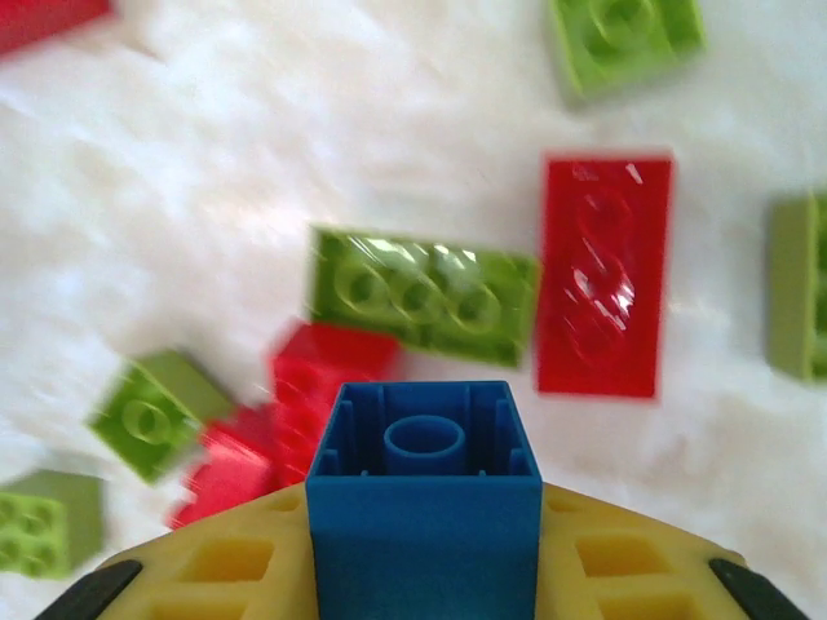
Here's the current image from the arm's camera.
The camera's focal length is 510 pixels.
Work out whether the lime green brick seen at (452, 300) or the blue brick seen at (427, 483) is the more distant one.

the lime green brick

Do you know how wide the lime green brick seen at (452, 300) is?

around 1.2 inches

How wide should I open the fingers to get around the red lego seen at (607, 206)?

around 1.1 inches

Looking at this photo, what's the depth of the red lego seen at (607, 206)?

around 5.1 inches

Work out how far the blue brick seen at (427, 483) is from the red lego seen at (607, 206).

around 3.7 inches

